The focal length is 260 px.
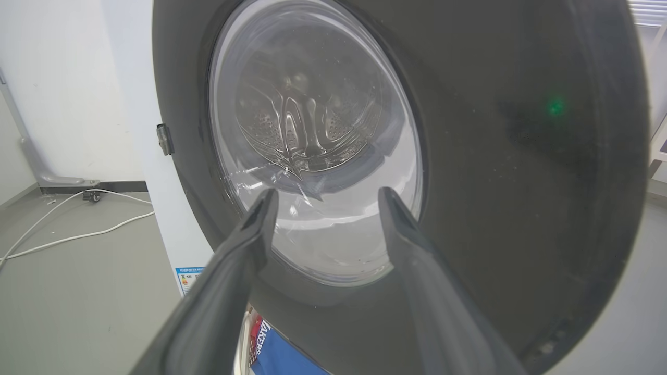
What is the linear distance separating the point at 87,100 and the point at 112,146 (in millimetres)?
179

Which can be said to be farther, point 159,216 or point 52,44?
point 52,44

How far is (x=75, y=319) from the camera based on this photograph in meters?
0.582

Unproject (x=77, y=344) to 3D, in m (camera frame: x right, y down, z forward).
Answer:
(-0.565, 0.366, 0.535)

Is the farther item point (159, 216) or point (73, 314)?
point (73, 314)

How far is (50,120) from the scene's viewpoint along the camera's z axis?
868mm

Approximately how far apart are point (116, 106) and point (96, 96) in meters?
0.070

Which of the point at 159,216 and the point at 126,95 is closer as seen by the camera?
the point at 126,95

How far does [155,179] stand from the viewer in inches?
17.65

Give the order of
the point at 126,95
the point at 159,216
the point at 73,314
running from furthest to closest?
the point at 73,314, the point at 159,216, the point at 126,95

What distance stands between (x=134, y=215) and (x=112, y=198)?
0.191m

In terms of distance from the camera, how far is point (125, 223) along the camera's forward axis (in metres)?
0.896

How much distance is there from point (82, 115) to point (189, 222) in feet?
2.597

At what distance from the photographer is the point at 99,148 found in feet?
3.133

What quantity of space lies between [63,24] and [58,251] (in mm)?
712

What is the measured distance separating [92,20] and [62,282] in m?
0.784

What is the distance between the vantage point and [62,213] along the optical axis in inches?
36.10

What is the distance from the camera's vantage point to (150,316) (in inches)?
23.87

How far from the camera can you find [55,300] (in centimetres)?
61.9

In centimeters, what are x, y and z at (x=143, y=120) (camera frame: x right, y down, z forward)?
(-29.5, -9.5, 39.7)

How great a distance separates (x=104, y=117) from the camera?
905mm

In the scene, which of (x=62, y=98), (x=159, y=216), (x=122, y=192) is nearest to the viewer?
(x=159, y=216)

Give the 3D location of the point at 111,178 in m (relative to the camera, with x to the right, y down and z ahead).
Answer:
(-0.900, -0.006, 1.024)
